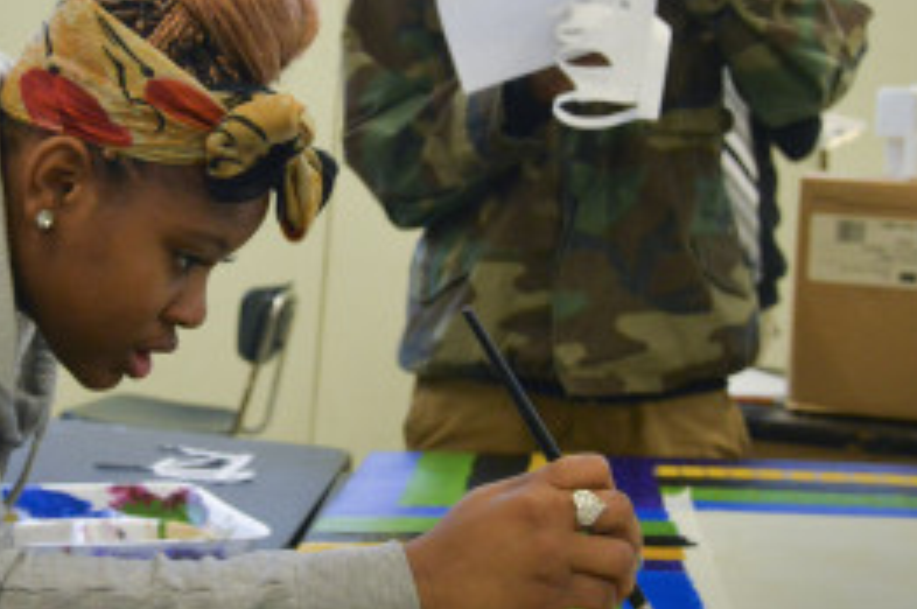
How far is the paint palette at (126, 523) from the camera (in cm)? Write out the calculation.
Opposite edges: (15, 525), (269, 527)
Actual span ≈ 21.6 cm
Span in pixels = sqrt((269 - 15)^2 + (527 - 525)^2) = 254 px
Focal length ≈ 1520 px
Depth = focal length * actual span / span in pixels = 1520 * 21.6 / 254 = 129.3 cm
